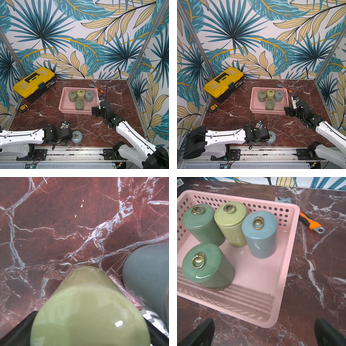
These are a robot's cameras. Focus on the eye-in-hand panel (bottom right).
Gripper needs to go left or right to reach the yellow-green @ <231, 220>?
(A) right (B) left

(B) left

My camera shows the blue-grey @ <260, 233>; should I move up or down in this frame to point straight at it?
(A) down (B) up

(B) up

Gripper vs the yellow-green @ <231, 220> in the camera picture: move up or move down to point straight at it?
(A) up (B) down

(A) up

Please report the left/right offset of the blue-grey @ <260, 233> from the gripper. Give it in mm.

left: 9 millimeters

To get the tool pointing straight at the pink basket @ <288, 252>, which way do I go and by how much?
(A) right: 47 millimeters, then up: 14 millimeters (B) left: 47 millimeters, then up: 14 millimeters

(A) right: 47 millimeters, then up: 14 millimeters

